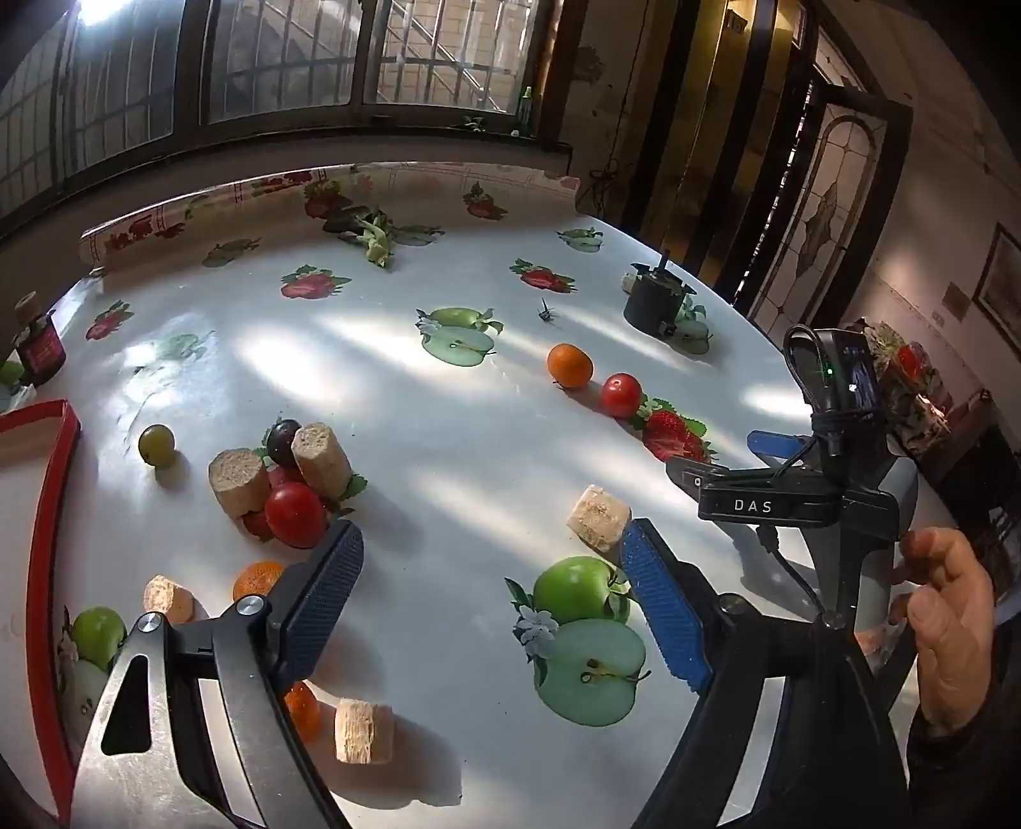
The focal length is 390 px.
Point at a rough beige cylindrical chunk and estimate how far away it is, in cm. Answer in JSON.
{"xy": [239, 479], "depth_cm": 16.8}
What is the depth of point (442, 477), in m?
0.226
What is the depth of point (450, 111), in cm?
107.6
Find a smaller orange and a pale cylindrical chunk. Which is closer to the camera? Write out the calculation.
Smaller orange: at (568, 364), depth ≈ 28.6 cm
Pale cylindrical chunk: at (324, 464), depth ≈ 18.6 cm
Comparison: 18.6 < 28.6
Closer: pale cylindrical chunk
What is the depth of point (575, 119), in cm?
112.3
